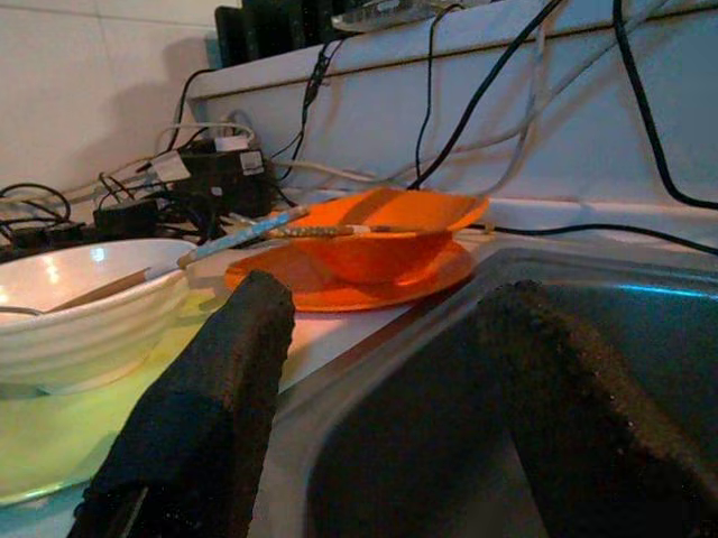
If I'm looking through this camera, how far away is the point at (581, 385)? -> About 67 mm
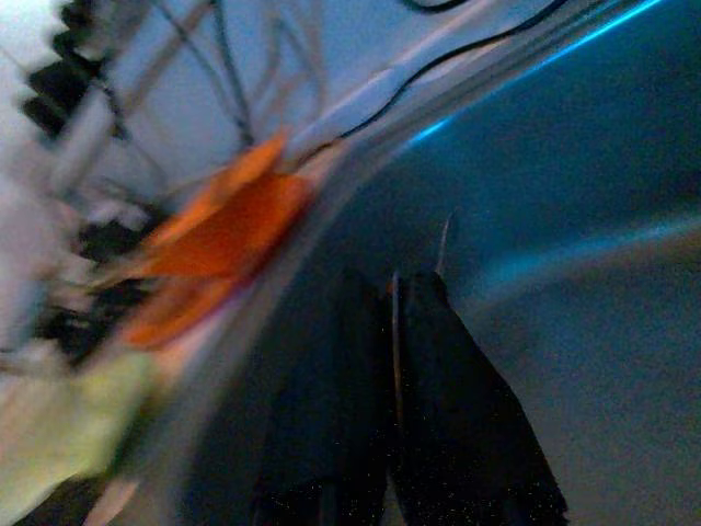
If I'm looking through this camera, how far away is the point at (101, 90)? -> About 549 mm
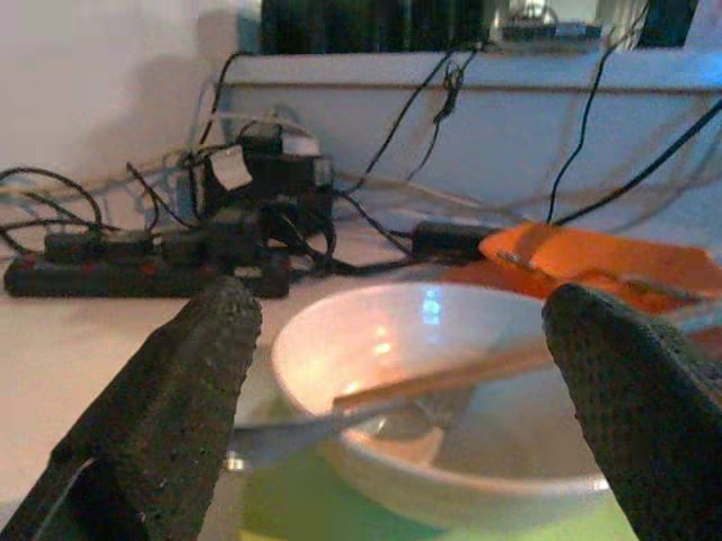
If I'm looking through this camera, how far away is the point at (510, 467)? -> About 200 mm
